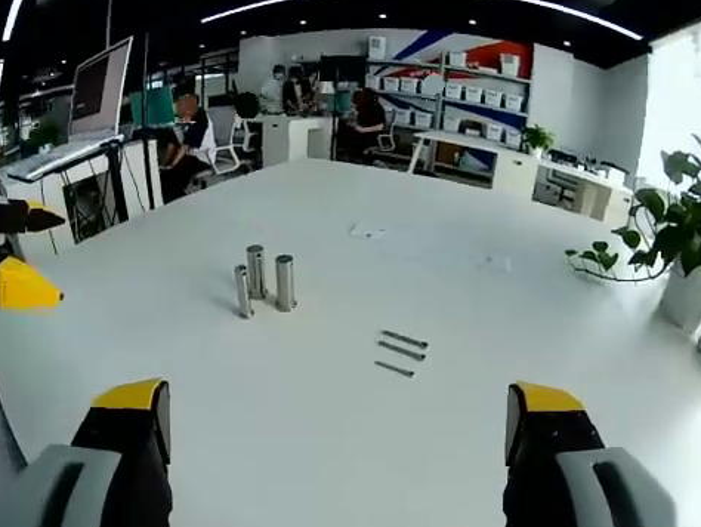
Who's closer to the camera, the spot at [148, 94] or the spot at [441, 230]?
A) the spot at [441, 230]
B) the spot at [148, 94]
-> A
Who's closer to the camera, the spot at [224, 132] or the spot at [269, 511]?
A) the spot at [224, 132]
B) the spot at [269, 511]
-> B
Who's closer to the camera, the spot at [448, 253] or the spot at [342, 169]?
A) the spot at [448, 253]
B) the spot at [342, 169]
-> A
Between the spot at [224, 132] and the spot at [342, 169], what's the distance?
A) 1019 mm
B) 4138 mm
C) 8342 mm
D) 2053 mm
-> D
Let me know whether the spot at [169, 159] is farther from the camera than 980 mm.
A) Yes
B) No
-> A
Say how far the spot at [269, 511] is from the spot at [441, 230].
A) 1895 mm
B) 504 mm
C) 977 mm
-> B
